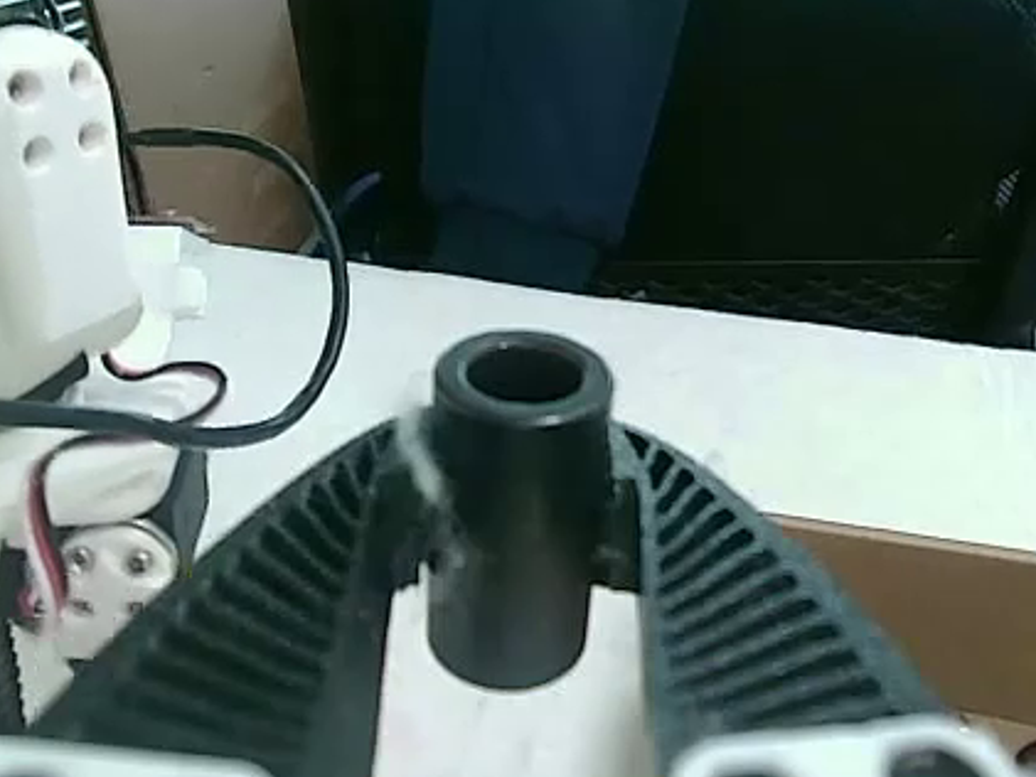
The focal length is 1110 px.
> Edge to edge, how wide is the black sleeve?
about 0.8 inches
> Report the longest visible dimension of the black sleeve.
about 1.6 inches
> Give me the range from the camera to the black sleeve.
about 4.7 inches
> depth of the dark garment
about 24.1 inches
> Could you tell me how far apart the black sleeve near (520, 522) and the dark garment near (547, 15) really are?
about 20.4 inches
